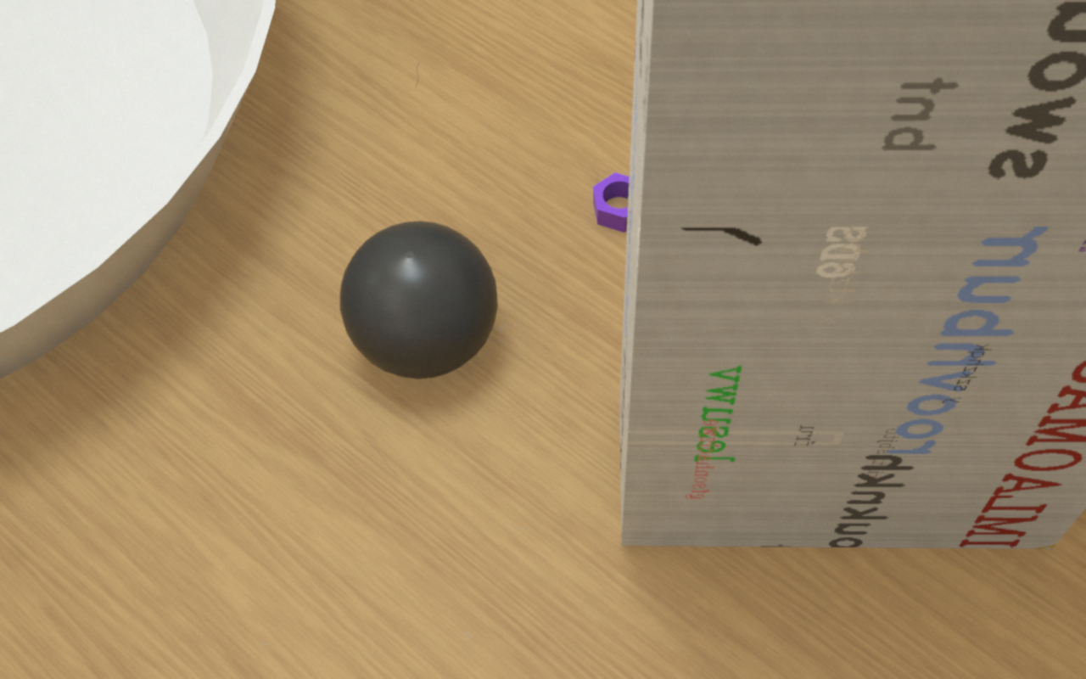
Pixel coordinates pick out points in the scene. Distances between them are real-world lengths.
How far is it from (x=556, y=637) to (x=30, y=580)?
0.119 meters

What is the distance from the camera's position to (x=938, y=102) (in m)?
0.158

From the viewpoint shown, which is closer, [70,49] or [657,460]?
[657,460]

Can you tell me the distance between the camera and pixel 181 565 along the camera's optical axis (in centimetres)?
28.6

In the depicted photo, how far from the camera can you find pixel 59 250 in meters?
0.327

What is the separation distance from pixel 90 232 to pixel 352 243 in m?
0.068

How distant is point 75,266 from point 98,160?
3.5cm

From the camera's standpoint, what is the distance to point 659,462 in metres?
0.248

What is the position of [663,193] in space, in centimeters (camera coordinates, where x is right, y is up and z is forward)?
(1.7, 2.0, 17.5)

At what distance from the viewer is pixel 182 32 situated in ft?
1.201

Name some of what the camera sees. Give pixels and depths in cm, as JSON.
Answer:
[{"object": "nut", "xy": [607, 193], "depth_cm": 33.2}]

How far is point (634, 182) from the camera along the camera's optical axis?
206 mm

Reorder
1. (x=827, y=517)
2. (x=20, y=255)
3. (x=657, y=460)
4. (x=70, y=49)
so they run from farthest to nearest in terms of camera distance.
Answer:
(x=70, y=49), (x=20, y=255), (x=827, y=517), (x=657, y=460)

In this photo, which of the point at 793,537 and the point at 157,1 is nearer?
the point at 793,537

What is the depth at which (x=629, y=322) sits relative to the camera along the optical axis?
23.1cm

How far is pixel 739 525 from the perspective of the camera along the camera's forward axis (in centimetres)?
27.3

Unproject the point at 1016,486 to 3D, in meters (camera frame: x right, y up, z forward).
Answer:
(0.094, -0.029, 0.254)

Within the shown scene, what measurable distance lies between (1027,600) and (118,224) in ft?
0.782
